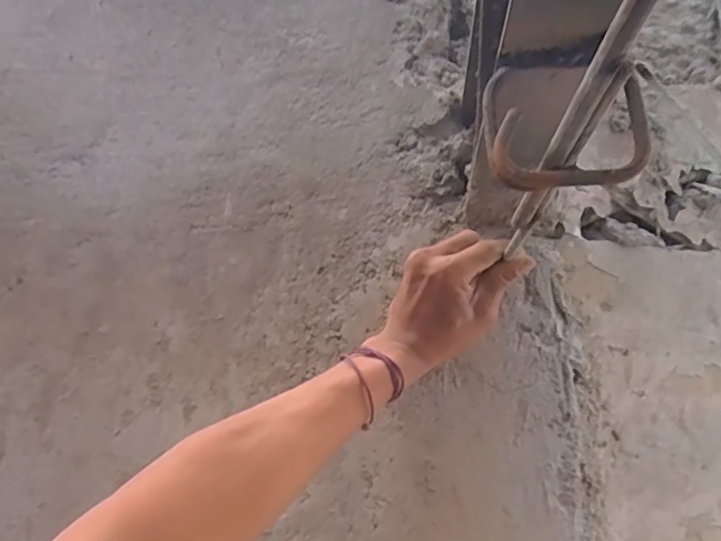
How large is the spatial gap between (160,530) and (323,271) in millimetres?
268

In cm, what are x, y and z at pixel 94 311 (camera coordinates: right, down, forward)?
(-24.4, 3.7, 53.8)

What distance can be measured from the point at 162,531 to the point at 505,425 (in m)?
0.28

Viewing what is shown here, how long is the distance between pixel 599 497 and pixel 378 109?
1.283 feet

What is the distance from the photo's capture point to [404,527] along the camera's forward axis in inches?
17.88

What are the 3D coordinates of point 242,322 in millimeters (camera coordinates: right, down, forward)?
(-103, 46, 515)

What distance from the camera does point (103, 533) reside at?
0.28 metres

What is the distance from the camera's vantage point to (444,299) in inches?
17.06

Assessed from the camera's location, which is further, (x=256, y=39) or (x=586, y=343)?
(x=256, y=39)

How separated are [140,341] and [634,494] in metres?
0.43

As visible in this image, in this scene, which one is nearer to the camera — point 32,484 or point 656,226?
point 32,484

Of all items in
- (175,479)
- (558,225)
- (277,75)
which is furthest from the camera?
(277,75)

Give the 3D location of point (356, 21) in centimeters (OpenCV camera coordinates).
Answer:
(-0.5, -25.5, 60.1)

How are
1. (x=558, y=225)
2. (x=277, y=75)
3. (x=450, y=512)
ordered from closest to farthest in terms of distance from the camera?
(x=450, y=512)
(x=558, y=225)
(x=277, y=75)

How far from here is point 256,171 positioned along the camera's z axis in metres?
0.56

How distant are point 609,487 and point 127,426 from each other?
399 millimetres

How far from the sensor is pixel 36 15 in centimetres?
65.2

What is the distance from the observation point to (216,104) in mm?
591

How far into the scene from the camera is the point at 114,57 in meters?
0.62

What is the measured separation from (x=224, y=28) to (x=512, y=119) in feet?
1.39

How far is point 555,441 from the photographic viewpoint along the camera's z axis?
463mm

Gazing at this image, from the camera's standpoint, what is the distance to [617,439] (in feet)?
1.57
